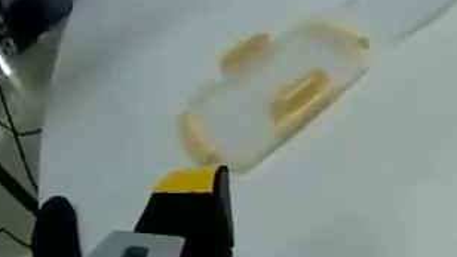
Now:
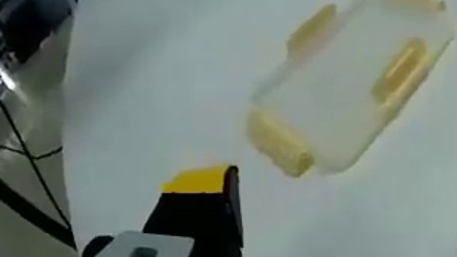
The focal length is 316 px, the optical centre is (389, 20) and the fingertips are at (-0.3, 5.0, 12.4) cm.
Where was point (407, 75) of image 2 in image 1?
[306, 100]
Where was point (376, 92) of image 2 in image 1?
[273, 112]
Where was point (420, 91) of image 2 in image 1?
[322, 115]
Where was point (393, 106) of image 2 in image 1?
[290, 126]
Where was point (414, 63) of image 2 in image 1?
[315, 90]
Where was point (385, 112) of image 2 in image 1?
[281, 130]
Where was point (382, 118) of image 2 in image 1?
[279, 135]
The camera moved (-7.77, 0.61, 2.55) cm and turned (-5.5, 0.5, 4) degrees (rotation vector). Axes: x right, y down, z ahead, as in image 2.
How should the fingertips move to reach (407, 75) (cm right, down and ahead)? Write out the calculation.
Same point in image 1: (306, 100)
Lens distortion: small
Corrected for the turn = (306, 100) rotated by (5.5, -0.5, -4) degrees = (309, 74)
Disparity in x = 309 - 407 = -98 px
Pixels from centre = 309 - 389 = -80 px
Depth = (focal length * move right - pixels from centre * move ahead) / disparity = (316 * (-7.77) - (-80) * 2.55) / (-98) = (-2455.32 - (-204)) / (-98) = -2251.32 / (-98) = 23.0 cm
Right of the camera = (x - centre x) * depth / focal length = (407 - 389) * 23.0 / 316 = 1.3 cm
Down from the camera = (y - centre y) * depth / focal length = (75 - 20) * 23.0 / 316 = 4.0 cm
From the fingertips = (right, down, depth) - fingertips = (1.3, 4.0, 23.0) - (-0.3, 5.0, 12.4) = (1.6, -1.0, 10.6) cm
If I closed now, would that point be between the fingertips? no
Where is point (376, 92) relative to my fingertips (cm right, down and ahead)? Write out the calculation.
Same point in image 1: (273, 112)
Lens distortion: too large to triangulate
Depth by eye ~ 20.6 cm
Right of the camera = (x - centre x) * depth / focal length = (376 - 389) * 20.6 / 316 = -0.8 cm
Down from the camera = (y - centre y) * depth / focal length = (92 - 20) * 20.6 / 316 = 4.7 cm
From the fingertips = (right, down, depth) - fingertips = (-0.8, 4.7, 20.6) - (-0.3, 5.0, 12.4) = (-0.5, -0.3, 8.2) cm
If I closed now, would that point be between the fingertips? no
